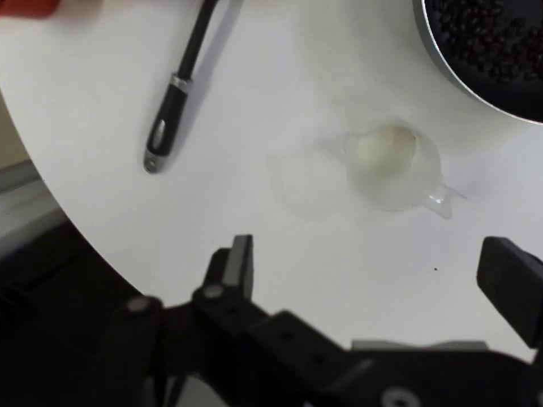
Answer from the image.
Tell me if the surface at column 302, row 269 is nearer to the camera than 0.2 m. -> no
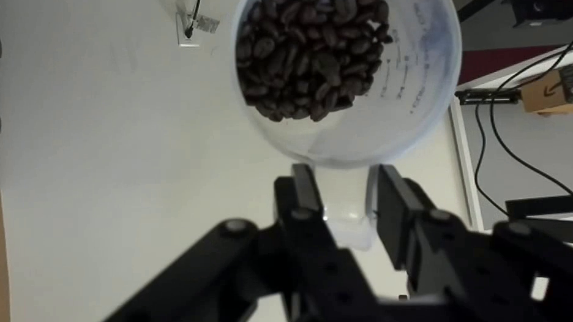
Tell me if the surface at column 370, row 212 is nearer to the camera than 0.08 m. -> no
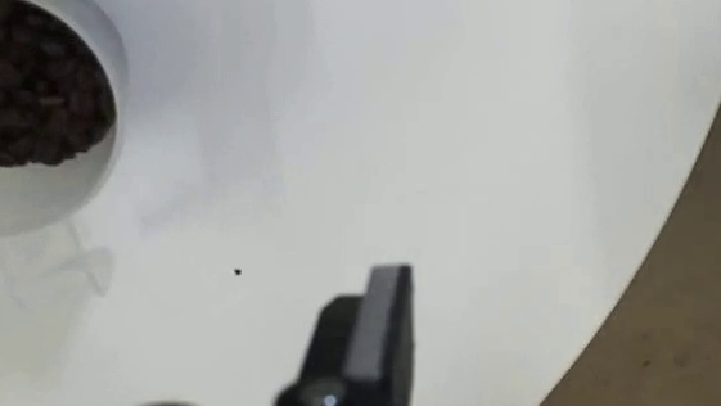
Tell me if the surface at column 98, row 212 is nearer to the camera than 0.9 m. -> yes
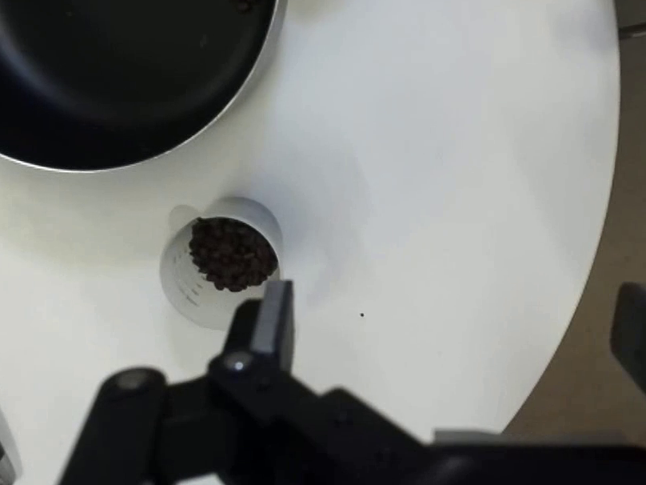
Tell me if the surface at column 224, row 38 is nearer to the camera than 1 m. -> yes
